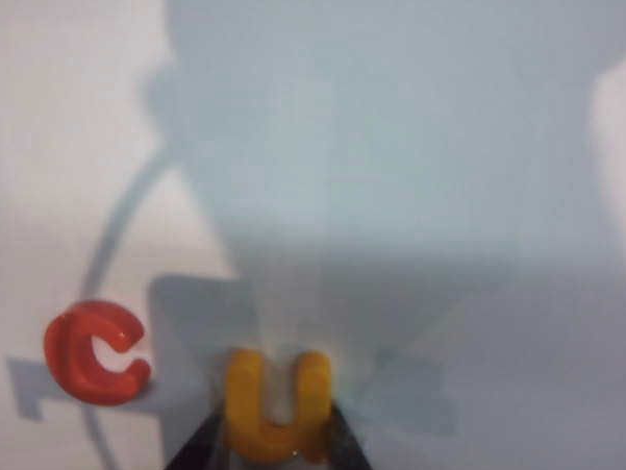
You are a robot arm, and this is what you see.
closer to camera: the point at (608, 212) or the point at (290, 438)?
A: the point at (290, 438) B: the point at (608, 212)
B
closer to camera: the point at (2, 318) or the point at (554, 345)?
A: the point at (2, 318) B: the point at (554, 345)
B
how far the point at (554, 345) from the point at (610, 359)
1.0 centimetres
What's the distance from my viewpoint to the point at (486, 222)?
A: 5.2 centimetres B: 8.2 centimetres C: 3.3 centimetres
B
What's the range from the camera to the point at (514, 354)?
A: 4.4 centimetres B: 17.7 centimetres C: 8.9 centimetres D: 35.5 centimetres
C
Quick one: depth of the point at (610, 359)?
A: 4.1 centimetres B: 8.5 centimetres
B
